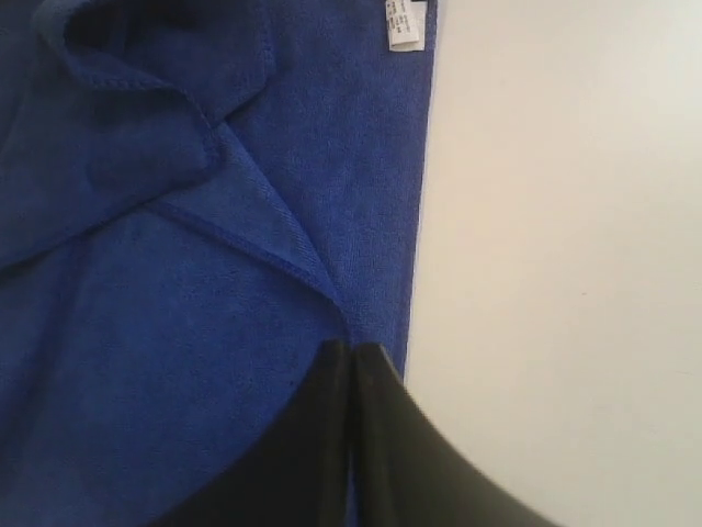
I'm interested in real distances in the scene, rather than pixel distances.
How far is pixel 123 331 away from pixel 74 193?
71 mm

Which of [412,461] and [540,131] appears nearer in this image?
[412,461]

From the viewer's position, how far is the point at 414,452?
0.248ft

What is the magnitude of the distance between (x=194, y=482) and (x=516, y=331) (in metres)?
0.153

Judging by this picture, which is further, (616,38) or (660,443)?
(616,38)

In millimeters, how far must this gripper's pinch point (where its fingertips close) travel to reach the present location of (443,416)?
127

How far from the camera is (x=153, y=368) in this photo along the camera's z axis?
0.807 feet

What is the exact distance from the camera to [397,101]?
0.262 m

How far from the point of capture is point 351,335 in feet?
0.783

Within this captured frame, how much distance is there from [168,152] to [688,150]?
0.785ft

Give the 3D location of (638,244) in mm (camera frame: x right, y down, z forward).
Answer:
(126, 1, 239)

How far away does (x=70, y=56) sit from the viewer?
0.769 feet

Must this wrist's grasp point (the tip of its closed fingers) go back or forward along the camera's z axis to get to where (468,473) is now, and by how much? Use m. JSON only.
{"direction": "back", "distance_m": 0.049}

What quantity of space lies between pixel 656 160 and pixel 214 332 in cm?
21.4

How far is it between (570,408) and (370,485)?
0.186 m

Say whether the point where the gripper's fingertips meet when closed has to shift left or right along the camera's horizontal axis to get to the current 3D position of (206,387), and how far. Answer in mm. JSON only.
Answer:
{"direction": "left", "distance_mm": 63}

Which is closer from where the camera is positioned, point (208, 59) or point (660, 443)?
point (660, 443)

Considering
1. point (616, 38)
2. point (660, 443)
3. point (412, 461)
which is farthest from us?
point (616, 38)

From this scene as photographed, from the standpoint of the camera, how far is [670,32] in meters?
0.257

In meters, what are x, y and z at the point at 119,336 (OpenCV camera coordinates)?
(-0.106, 0.044, 0.250)

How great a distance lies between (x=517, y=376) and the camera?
23.3cm

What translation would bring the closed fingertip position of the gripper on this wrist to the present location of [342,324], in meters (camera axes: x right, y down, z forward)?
(-0.003, 0.005, 0.120)

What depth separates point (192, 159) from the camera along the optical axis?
0.260 m

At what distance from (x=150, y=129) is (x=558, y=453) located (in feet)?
0.763

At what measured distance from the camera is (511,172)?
9.90 inches

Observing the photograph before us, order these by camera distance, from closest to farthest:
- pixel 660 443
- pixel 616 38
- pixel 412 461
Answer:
1. pixel 412 461
2. pixel 660 443
3. pixel 616 38

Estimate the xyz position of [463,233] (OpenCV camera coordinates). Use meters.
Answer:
(0.052, -0.004, 0.248)
